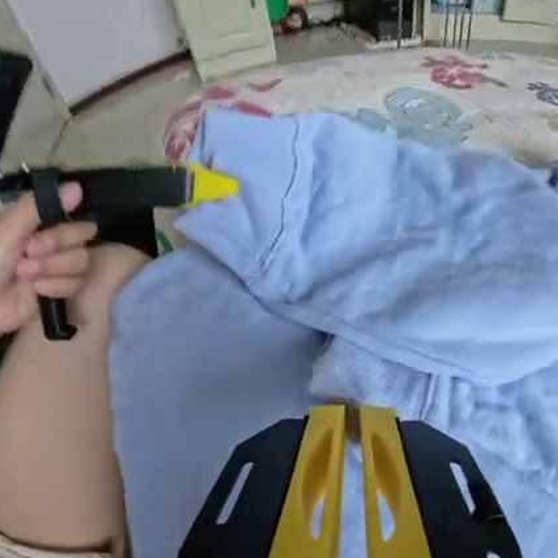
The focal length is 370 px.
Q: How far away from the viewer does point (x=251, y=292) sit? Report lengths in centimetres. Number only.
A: 26.0
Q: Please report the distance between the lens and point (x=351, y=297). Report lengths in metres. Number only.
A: 0.216
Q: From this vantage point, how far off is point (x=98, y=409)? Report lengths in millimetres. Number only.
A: 286
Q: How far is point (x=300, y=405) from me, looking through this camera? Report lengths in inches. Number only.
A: 7.8
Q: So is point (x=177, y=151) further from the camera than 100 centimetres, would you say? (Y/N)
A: N
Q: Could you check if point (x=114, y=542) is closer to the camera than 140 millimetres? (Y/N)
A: N
